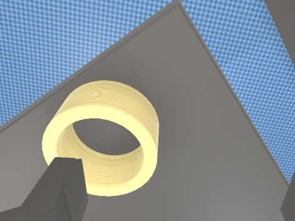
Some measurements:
Which has more distance from the camera: the surface at <250, 139> or the surface at <273, 153>?
(A) the surface at <250, 139>
(B) the surface at <273, 153>
Answer: (B) the surface at <273, 153>
what is distance between the surface at <49, 89> and the surface at <244, 84>
(A) 72.7cm
(B) 127.8cm
Answer: (A) 72.7cm
Now find how far the surface at <278, 12> is from the surface at <128, 188>.
(A) 72.4cm
(B) 127.9cm
Answer: (A) 72.4cm
From where this photo was taken, how far away is the surface at <128, 188>?
(A) 25.6cm
(B) 4.0cm
(C) 13.9cm
(D) 7.5cm
Answer: (A) 25.6cm
I'm wondering how far the surface at <250, 139> is from the surface at <273, 153>.
(A) 691.2cm
(B) 98.2cm
(C) 188.2cm
(D) 360.7cm
Answer: (B) 98.2cm
Which is closer to the camera if you compare the surface at <244, 84> and the surface at <278, 12>?
(A) the surface at <244, 84>
(B) the surface at <278, 12>
Answer: (B) the surface at <278, 12>
